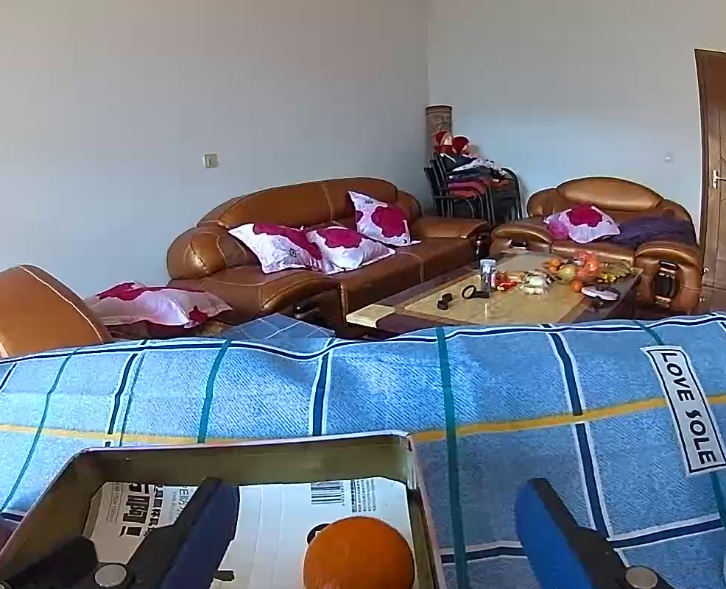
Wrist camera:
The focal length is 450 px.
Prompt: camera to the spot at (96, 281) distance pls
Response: Somewhere near 215.6 cm.

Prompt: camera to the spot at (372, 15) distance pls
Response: Somewhere near 358.3 cm.

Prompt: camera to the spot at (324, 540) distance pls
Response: Somewhere near 16.2 cm.

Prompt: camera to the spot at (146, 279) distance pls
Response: Somewhere near 239.0 cm.

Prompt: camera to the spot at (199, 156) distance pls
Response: Somewhere near 258.1 cm.

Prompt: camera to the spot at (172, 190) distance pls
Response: Somewhere near 247.4 cm.

